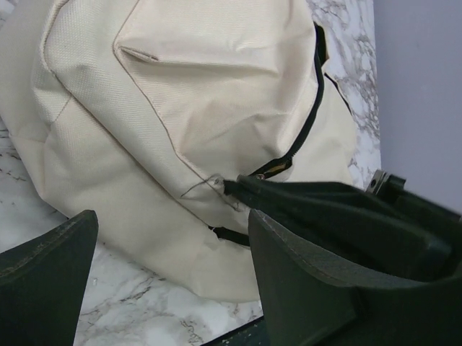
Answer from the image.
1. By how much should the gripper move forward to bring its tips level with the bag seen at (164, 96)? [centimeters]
7.8
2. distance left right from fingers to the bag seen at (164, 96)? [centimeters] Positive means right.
-0.6
